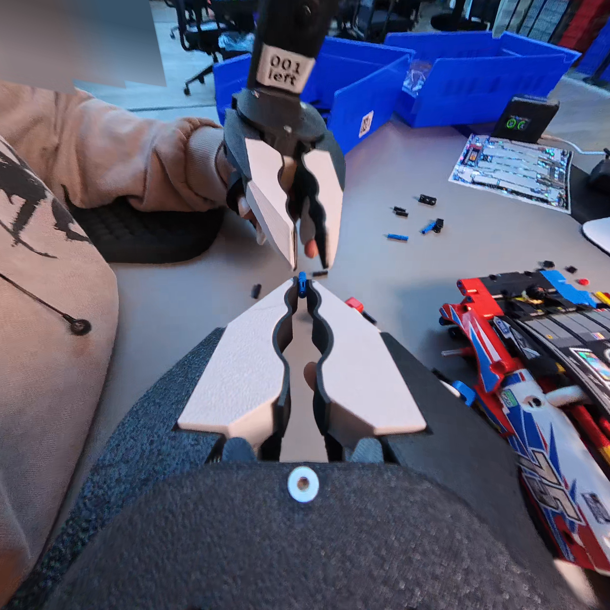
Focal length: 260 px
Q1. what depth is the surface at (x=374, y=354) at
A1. 0.085 m

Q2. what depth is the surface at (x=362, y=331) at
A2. 0.095 m

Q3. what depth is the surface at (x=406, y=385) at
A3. 0.074 m

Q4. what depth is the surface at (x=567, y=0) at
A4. 3.132 m

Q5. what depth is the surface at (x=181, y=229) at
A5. 0.289 m

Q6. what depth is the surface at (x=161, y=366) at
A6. 0.215 m

